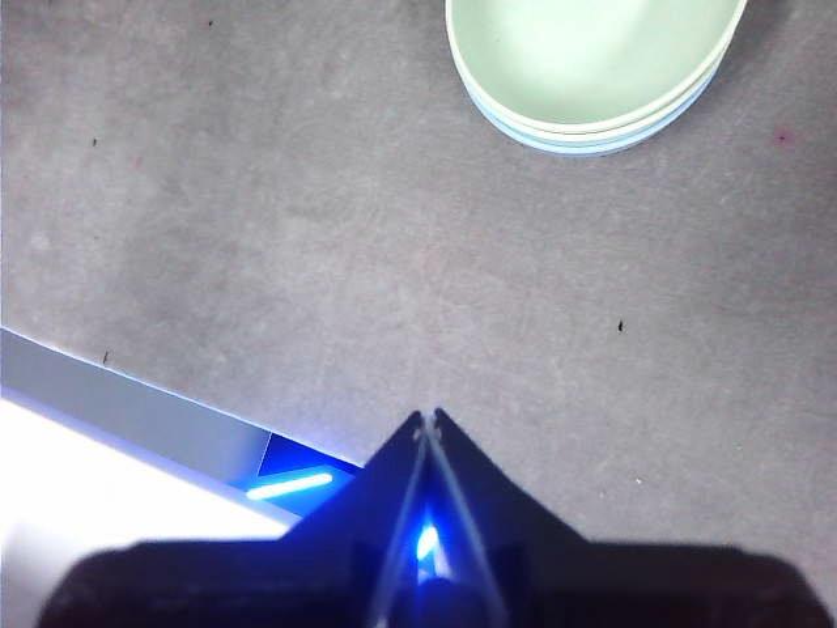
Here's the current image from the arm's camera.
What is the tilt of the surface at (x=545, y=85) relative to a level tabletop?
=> 22 degrees
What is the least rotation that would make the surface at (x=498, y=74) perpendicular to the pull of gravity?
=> 59 degrees
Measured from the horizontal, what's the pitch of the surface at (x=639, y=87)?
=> 60 degrees
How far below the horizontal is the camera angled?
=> 75 degrees
